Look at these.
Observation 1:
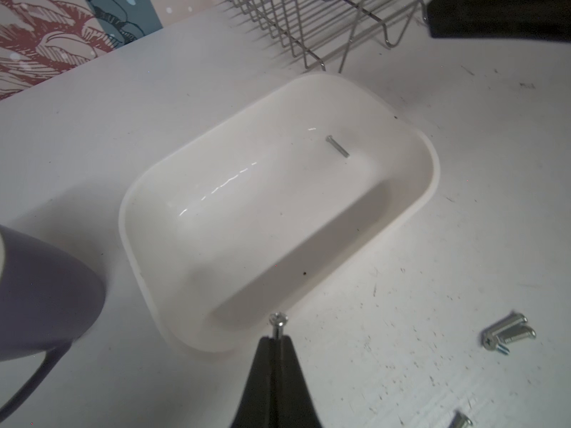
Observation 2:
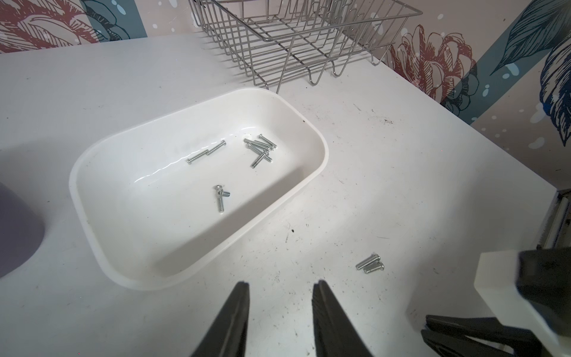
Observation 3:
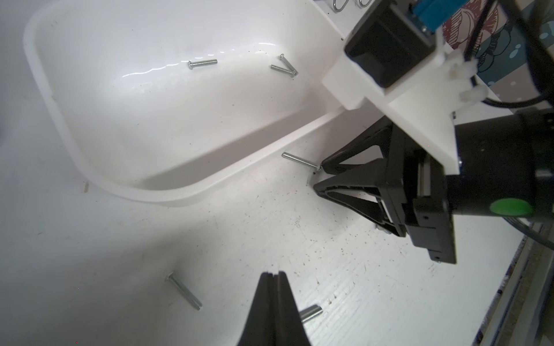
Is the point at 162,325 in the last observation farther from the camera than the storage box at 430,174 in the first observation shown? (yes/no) No.
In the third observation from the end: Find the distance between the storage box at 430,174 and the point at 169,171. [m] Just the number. 0.221
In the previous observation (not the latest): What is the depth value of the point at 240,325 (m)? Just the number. 0.075
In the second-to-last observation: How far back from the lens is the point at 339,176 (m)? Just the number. 0.312
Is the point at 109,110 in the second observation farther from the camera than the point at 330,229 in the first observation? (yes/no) Yes.
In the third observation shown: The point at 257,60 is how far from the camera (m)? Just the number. 0.248
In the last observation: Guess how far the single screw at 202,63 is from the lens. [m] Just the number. 0.218
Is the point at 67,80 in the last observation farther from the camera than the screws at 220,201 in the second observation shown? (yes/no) No.
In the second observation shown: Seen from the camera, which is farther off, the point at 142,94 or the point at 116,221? point at 142,94
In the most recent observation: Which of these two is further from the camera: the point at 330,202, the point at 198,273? point at 330,202
